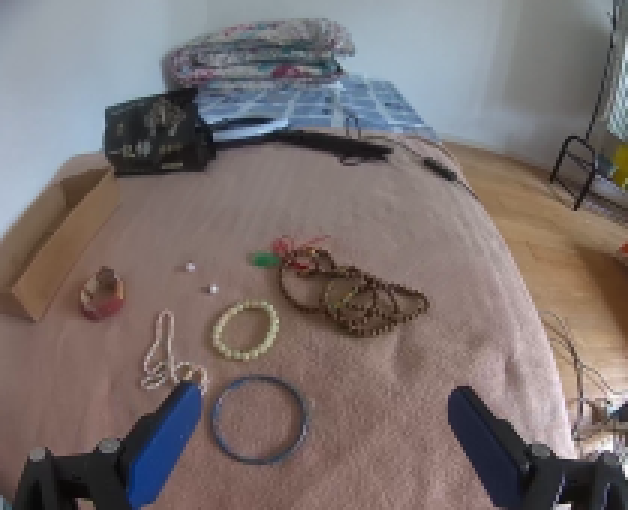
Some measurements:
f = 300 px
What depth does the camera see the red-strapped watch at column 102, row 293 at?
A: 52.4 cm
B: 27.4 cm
B: 27.4 cm
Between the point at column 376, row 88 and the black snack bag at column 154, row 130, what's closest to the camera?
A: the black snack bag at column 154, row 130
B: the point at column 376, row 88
A: the black snack bag at column 154, row 130
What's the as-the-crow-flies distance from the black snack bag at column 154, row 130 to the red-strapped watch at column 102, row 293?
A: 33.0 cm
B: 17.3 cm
A: 33.0 cm
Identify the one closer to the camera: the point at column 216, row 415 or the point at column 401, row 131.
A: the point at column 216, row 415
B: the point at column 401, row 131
A: the point at column 216, row 415
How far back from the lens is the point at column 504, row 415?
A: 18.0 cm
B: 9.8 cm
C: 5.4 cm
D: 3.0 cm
A: 18.0 cm
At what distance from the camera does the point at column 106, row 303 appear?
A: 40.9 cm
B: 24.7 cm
B: 24.7 cm
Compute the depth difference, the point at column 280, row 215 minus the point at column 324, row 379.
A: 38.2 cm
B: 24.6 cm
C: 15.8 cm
C: 15.8 cm
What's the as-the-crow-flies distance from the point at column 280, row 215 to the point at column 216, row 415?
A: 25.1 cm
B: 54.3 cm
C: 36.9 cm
A: 25.1 cm
